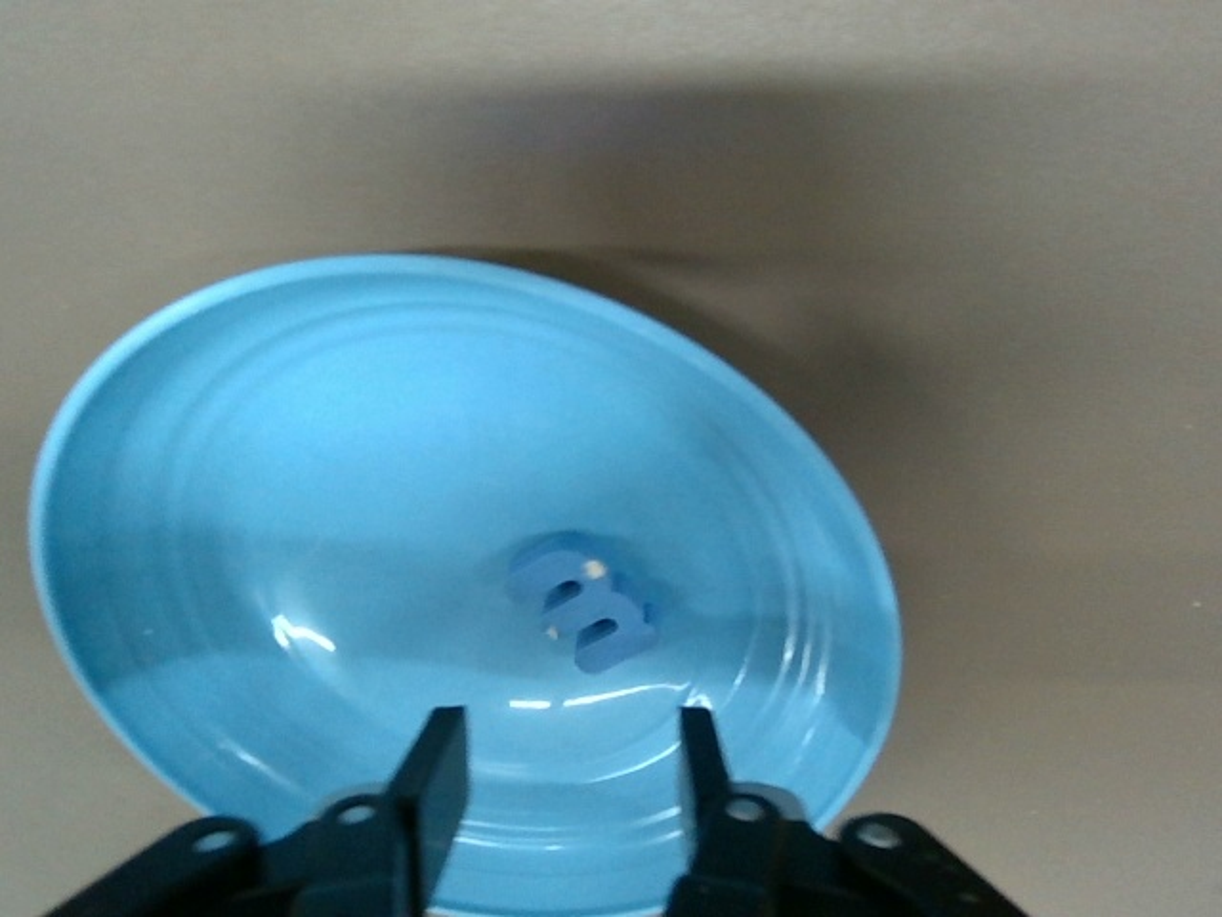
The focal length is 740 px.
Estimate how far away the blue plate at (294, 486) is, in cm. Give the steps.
Actual span ≈ 18.5 cm
Edge pixels: (64, 407), (872, 755)
Span in the image = sqrt((872 - 64)^2 + (755 - 407)^2) = 880 px
Distance = focal length * actual span / span in the image = 740 * 18.5 / 880 = 15.6 cm
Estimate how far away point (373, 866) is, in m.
0.097
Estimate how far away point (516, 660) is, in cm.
19.2
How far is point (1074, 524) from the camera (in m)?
0.168
